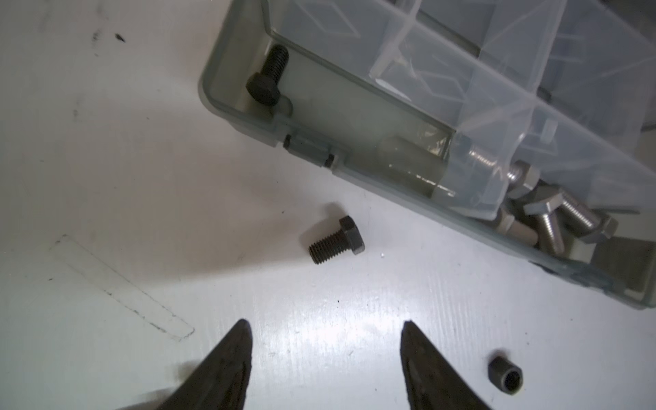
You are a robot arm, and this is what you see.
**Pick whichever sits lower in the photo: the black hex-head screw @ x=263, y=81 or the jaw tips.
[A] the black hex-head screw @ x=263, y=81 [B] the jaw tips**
[B]

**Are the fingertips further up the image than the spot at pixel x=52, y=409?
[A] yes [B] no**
[A]

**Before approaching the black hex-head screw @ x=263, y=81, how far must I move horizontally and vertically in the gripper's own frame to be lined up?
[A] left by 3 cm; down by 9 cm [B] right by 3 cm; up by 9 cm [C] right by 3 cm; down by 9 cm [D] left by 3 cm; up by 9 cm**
[D]

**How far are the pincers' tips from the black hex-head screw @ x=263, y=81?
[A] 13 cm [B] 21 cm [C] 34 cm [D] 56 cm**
[A]

